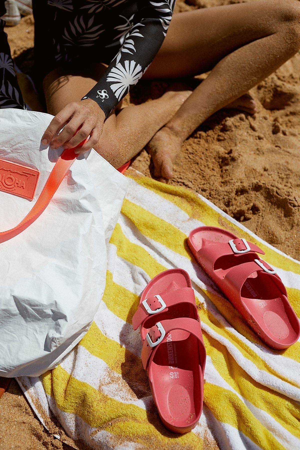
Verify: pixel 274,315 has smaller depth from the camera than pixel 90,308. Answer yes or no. no
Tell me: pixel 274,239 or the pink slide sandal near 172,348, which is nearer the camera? the pink slide sandal near 172,348
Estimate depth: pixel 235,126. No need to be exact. 35 inches
